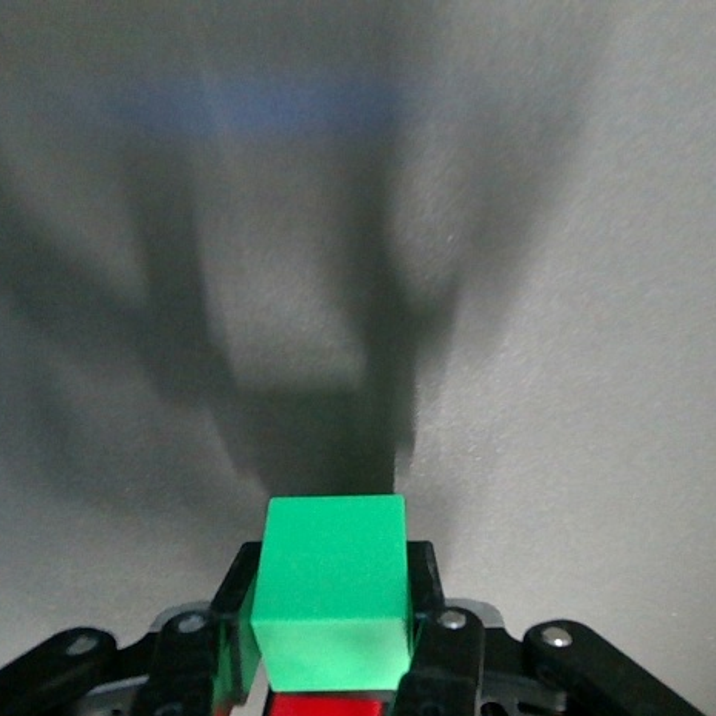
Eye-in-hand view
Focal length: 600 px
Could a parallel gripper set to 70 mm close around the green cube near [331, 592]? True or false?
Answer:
True
